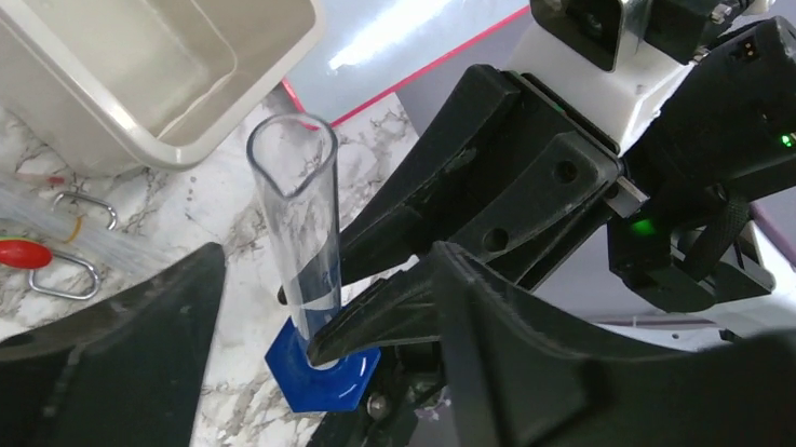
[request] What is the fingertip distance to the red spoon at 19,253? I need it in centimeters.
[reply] It measures 26.7 centimeters.
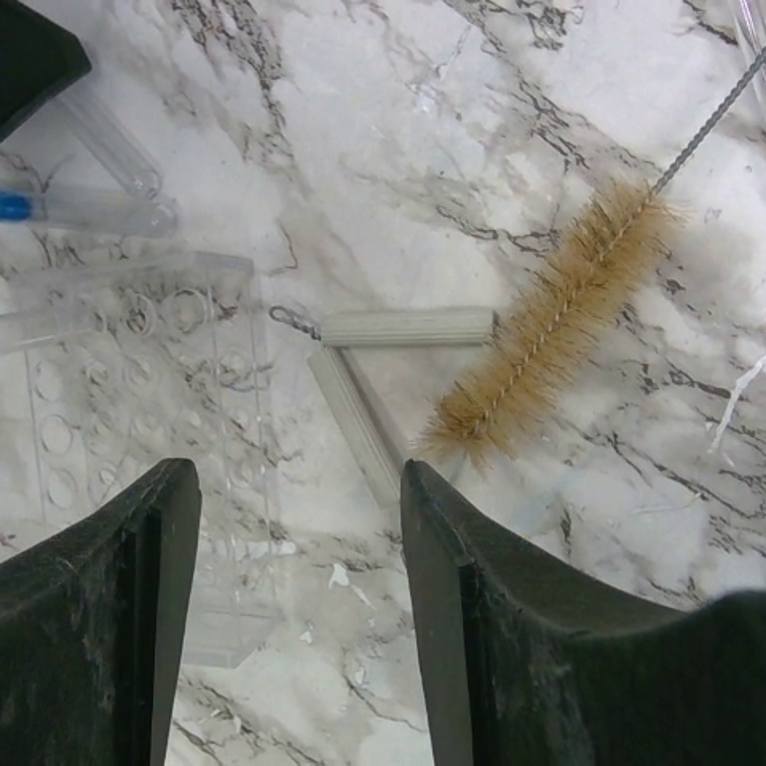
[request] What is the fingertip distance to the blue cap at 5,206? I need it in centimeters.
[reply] It measures 18.5 centimeters.
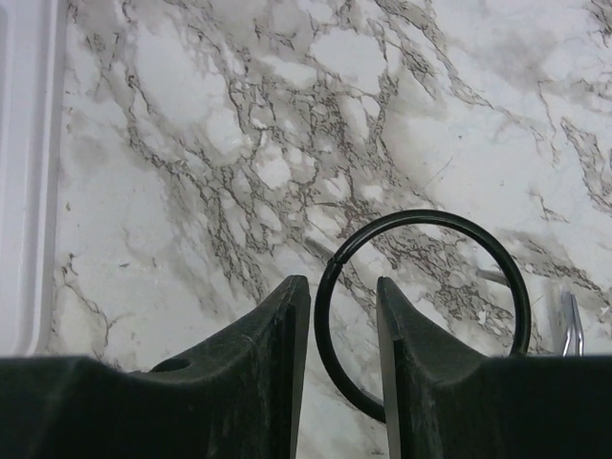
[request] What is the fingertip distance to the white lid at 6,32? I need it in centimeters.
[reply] It measures 30.0 centimeters.
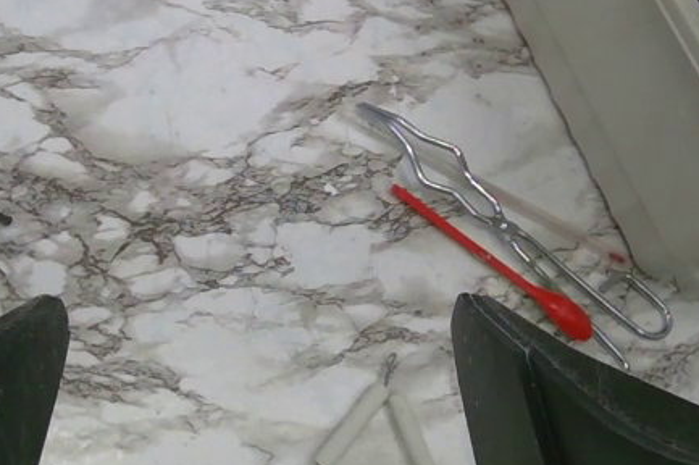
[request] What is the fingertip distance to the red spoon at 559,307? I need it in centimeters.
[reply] It measures 30.9 centimeters.
